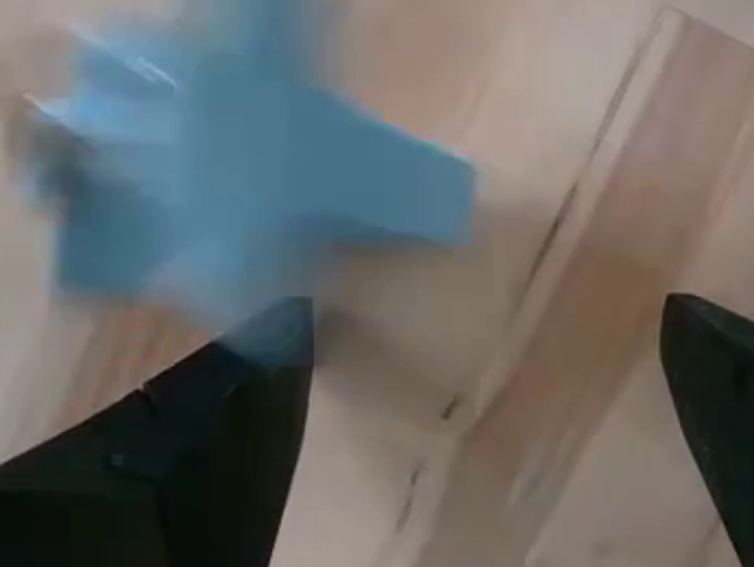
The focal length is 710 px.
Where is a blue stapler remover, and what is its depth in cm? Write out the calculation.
Position in the image: (234, 136)
Opposite edges: (64, 291), (334, 89)
Span in pixels = √((334 − 64)² + (291 − 89)²) = 337 px
Real span ≈ 5.4 cm
Depth = focal length × real span / span in pixels = 710 × 5.4 / 337 = 11.4 cm
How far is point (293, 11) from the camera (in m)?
0.11
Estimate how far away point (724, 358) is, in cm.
8.8
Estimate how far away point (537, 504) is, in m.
0.12
